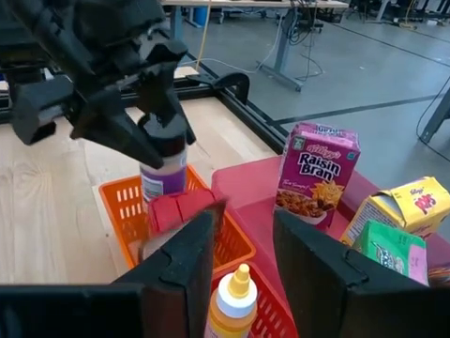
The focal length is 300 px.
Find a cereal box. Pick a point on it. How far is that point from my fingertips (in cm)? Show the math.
Where the fingertips would meet: pixel (241, 221), depth ≈ 10.9 cm
Cereal box: pixel (320, 156), depth ≈ 33.3 cm
Ahead = object depth - fingertip depth = 33.3 - 10.9 = 22.4 cm
Right of the fingertips ≈ 10.9 cm
Down from the fingertips ≈ -3.4 cm
Straight-line distance = √(ahead² + right² + down²) = √(22.4² + 10.9² + (-3.4)²) = 25.1 cm
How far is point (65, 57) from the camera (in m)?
0.240
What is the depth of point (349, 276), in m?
0.061
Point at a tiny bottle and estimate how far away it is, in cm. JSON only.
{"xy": [232, 304], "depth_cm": 19.9}
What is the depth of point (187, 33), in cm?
374.1
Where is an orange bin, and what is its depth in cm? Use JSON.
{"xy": [120, 192], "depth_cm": 34.8}
